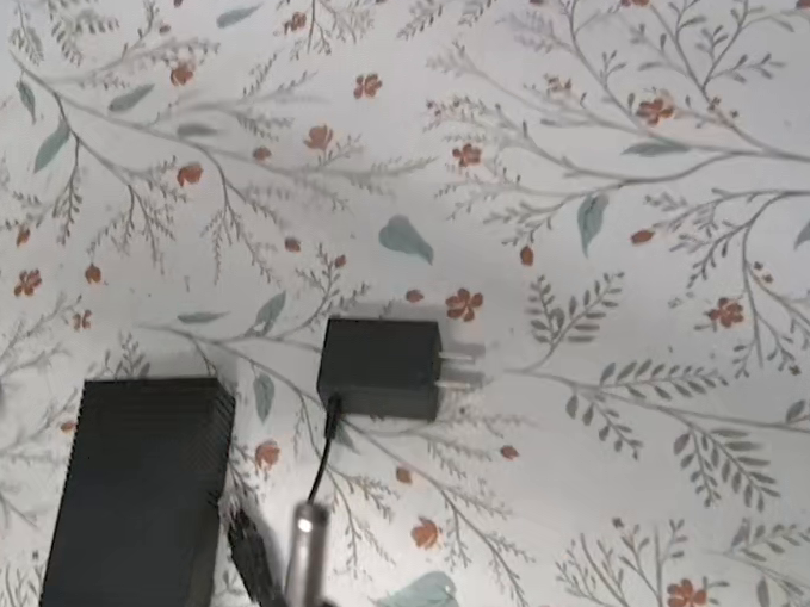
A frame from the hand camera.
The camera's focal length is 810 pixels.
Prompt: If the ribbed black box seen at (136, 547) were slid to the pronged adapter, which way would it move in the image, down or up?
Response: Up.

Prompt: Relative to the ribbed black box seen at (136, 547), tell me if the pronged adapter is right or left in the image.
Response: Right.

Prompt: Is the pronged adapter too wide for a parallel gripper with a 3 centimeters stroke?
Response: Yes.

